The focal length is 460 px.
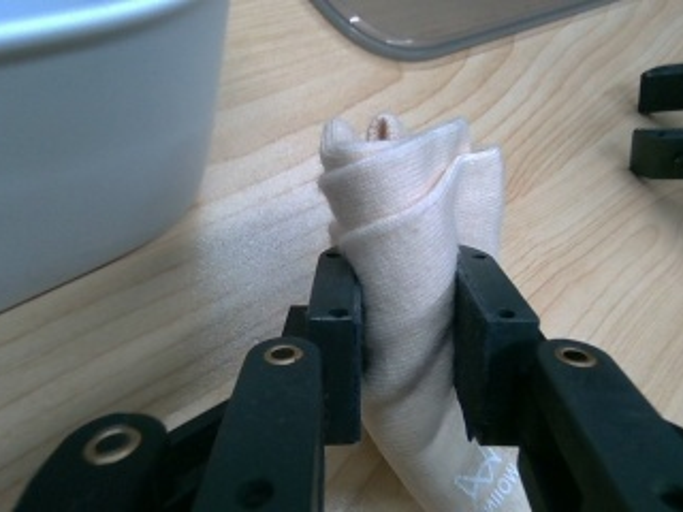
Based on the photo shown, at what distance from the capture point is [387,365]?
87 millimetres

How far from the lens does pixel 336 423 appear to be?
0.257 feet

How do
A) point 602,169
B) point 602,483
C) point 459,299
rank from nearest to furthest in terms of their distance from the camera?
1. point 602,483
2. point 459,299
3. point 602,169

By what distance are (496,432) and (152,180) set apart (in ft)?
0.285

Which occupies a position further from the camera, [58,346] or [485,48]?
[485,48]

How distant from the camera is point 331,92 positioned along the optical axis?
7.22 inches

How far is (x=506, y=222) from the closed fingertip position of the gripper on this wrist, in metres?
0.084

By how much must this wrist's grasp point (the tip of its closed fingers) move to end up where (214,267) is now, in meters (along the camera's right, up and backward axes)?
(-0.050, 0.004, -0.022)

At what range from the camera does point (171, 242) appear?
0.443ft

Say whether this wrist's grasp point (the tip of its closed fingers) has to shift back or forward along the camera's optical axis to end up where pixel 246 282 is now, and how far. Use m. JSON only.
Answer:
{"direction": "forward", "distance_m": 0.023}

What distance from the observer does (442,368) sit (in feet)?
0.297

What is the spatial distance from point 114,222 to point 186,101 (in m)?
0.037

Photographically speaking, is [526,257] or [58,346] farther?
[526,257]

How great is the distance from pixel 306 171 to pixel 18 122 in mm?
100

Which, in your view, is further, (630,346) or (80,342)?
(630,346)

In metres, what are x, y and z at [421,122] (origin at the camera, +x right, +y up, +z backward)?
(0.033, 0.055, -0.190)

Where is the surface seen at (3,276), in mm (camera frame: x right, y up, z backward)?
(-71, -4, -99)

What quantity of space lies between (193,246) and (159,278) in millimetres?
14

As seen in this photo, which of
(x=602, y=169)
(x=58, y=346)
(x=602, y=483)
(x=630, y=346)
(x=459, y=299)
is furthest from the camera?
(x=602, y=169)

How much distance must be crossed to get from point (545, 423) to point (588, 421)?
0.012 meters

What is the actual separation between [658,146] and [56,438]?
9.53 inches

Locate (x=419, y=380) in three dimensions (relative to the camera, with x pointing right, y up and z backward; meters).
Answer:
(0.015, -0.024, -0.089)

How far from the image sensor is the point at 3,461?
0.101 meters

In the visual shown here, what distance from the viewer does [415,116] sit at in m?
0.191

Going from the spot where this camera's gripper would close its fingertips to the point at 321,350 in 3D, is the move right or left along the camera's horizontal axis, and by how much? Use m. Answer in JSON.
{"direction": "left", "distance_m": 0.017}

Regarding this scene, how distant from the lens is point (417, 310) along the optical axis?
0.085 metres

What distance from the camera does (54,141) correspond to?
0.076m
